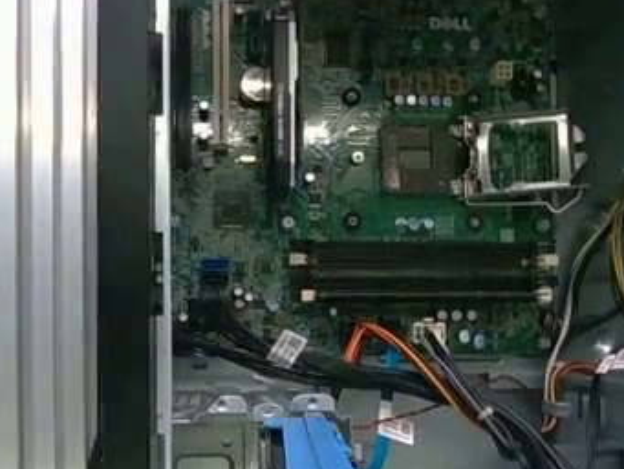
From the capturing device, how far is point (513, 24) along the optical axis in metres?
0.47

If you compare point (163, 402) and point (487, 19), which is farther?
point (487, 19)

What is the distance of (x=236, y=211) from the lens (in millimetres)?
430

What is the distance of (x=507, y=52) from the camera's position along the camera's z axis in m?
0.47

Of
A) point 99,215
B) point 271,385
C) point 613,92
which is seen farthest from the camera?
point 613,92

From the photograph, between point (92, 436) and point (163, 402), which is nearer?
point (163, 402)

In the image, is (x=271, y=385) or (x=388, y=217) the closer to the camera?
(x=271, y=385)

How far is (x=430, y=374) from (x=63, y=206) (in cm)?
23.8

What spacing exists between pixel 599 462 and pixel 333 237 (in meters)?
0.22

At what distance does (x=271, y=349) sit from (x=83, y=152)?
0.18m

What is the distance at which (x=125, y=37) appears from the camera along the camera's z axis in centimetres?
27.6

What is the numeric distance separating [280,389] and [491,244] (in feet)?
0.52

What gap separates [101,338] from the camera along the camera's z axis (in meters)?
0.26

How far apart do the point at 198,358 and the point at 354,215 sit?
0.410ft

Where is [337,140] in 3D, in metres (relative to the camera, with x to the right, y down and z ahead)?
(0.015, -0.055, 0.444)

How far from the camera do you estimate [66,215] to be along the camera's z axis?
43.6cm

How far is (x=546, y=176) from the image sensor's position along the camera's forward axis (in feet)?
1.50

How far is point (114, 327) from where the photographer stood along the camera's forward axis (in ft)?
0.85

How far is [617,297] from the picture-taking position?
1.418 ft

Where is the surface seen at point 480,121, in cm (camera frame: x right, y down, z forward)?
(10.0, -6.6, 45.0)

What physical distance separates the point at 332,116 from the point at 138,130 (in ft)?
0.63

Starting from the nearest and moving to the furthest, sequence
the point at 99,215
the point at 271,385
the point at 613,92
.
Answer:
the point at 99,215 → the point at 271,385 → the point at 613,92

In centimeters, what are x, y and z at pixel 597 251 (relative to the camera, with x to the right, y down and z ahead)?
(17.7, 1.2, 46.2)
